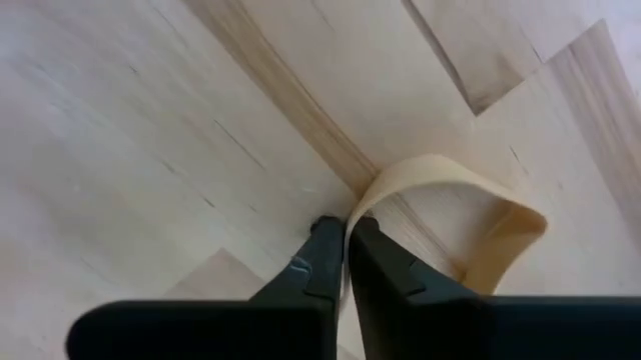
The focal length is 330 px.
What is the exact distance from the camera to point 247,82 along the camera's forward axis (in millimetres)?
90

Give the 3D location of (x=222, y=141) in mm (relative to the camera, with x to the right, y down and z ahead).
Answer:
(-28, -11, 95)

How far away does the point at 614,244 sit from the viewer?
12.3 centimetres

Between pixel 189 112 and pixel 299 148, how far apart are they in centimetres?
3.3

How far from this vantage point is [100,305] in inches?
4.37

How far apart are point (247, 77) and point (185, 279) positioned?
7.0 cm

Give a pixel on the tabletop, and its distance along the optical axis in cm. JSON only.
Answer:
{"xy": [151, 131], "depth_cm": 9.2}

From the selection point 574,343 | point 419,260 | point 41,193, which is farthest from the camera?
point 41,193

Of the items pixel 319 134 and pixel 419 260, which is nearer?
pixel 419 260

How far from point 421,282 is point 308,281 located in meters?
0.022

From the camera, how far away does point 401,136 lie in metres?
0.100

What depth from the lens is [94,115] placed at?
89mm

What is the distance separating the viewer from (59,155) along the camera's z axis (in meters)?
0.092

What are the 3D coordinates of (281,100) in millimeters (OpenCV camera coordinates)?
(-11, -22, 92)

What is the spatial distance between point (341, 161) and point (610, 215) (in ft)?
0.336

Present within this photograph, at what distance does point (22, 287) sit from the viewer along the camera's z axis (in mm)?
106

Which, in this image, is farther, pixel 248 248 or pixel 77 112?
pixel 248 248

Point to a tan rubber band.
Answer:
[471,214]

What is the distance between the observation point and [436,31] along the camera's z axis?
9.0cm
